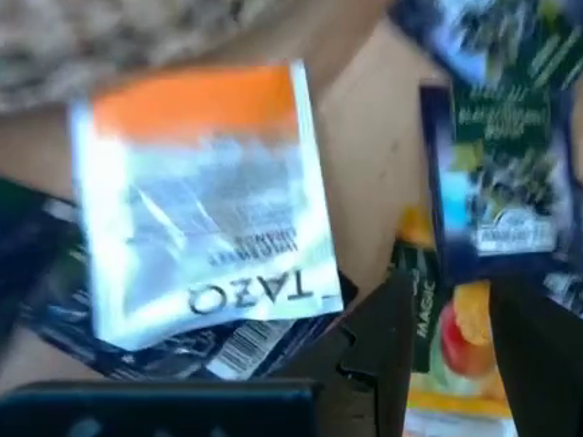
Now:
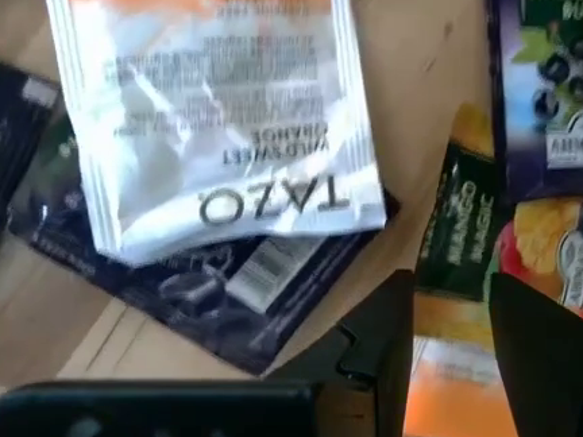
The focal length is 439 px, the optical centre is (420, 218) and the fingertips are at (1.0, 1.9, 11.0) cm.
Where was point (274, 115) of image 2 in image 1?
[253, 224]
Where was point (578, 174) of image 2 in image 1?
[505, 259]
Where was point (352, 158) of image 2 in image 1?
[316, 255]
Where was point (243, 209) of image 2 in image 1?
[226, 300]
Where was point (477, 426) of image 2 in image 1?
out of view
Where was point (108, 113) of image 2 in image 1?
[119, 227]
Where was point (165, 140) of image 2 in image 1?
[164, 247]
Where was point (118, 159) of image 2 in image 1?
[125, 263]
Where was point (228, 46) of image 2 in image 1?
[218, 173]
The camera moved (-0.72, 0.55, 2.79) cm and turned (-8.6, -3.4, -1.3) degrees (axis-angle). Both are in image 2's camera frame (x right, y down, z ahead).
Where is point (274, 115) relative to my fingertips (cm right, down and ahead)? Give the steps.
Same point in image 1: (253, 224)
Lens distortion: small
Without the rotation = (253, 224) rotated by (8.6, 3.4, 1.3) degrees = (281, 155)
Parallax in y = 155 - 115 = 40 px
Pixels from centre = 155 - 218 = -63 px
Depth = (focal length * move down - pixels from centre * move ahead) / parallax = (439 * 0.55 - (-63) * 2.79) / 40 = (241.45 - (-175.77)) / 40 = 417.22 / 40 = 10.4 cm
Right of the camera = (x - centre x) * depth / focal length = (274 - 420) * 10.4 / 439 = -3.5 cm
Down from the camera = (y - centre y) * depth / focal length = (115 - 218) * 10.4 / 439 = -2.4 cm
Offset = (right, down, depth) - fingertips = (-3.5, -2.4, 10.4) - (1.0, 1.9, 11.0) = (-4.5, -4.3, -0.6) cm
Between the fingers? no
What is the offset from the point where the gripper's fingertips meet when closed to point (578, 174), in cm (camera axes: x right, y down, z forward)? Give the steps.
Same point in image 1: (505, 259)
Lens distortion: small
Without the rotation = (505, 259) rotated by (8.6, 3.4, 1.3) degrees = (532, 195)
Parallax in x = 532 - 578 = -46 px
Pixels from centre = 532 - 420 = 112 px
Depth = (focal length * move right - pixels from centre * move ahead) / parallax = (439 * (-0.72) - 112 * 2.79) / (-46) = (-316.08 - 312.48) / (-46) = -628.56 / (-46) = 13.7 cm
Right of the camera = (x - centre x) * depth / focal length = (578 - 420) * 13.7 / 439 = 4.9 cm
Down from the camera = (y - centre y) * depth / focal length = (174 - 218) * 13.7 / 439 = -1.4 cm
Offset = (right, down, depth) - fingertips = (4.9, -1.4, 13.7) - (1.0, 1.9, 11.0) = (3.9, -3.3, 2.7) cm
Between the fingers? no
